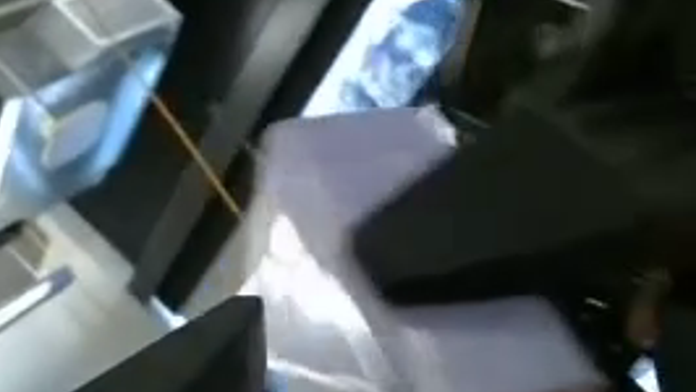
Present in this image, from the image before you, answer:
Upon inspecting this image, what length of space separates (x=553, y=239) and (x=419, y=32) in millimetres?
3373

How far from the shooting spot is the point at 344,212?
12.1cm

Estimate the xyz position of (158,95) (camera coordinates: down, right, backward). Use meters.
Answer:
(-0.504, -0.942, -4.267)

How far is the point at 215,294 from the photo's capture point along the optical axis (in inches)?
186.34

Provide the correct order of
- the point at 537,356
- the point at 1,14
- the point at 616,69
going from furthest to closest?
the point at 1,14 → the point at 616,69 → the point at 537,356

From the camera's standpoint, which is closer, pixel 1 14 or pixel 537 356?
pixel 537 356

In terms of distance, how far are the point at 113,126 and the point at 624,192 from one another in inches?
164.18

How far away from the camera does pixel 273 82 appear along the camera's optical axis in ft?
12.61

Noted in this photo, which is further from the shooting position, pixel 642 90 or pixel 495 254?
pixel 642 90

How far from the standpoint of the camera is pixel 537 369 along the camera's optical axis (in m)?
0.11

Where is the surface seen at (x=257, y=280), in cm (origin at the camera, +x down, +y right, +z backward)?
(1.3, -1.3, -12.8)

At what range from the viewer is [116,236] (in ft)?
16.07

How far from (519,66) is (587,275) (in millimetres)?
106

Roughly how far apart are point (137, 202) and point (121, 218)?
18.4 centimetres

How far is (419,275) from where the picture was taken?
108 millimetres

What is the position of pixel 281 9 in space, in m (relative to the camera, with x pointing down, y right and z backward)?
(-0.808, -0.284, -3.665)

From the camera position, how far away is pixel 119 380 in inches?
3.13

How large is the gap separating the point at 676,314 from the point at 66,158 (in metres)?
4.13

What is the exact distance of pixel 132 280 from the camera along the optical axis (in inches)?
196.27

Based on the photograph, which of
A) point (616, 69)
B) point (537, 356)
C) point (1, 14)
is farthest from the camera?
point (1, 14)

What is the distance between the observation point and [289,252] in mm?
121

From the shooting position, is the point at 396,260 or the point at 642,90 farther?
the point at 642,90
